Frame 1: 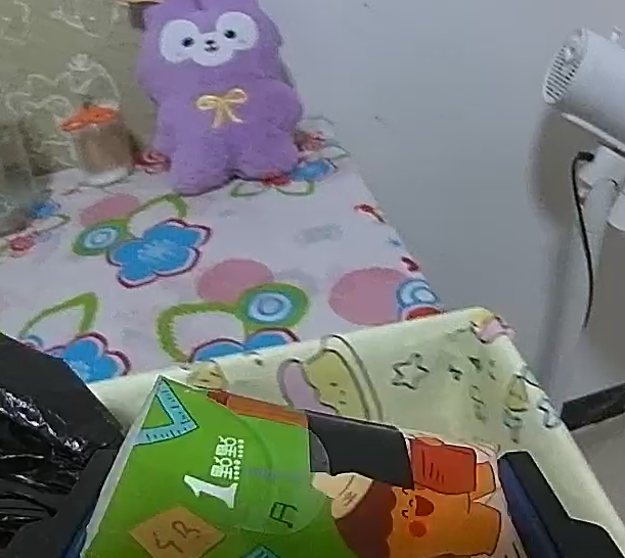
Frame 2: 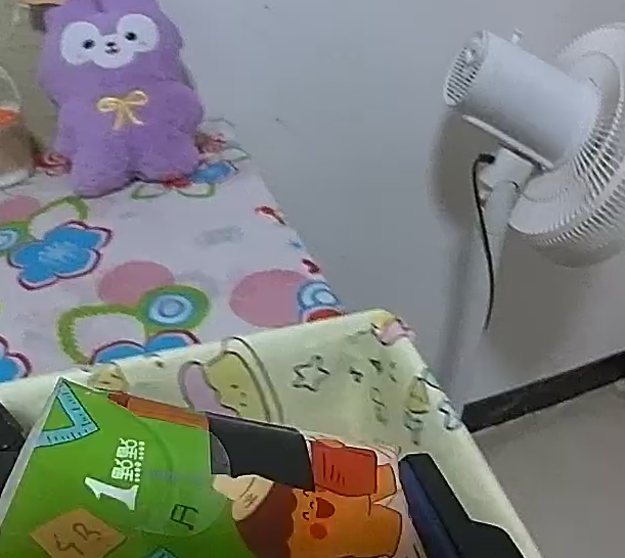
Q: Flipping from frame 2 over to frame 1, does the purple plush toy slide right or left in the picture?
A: right
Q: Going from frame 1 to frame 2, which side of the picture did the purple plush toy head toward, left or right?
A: left
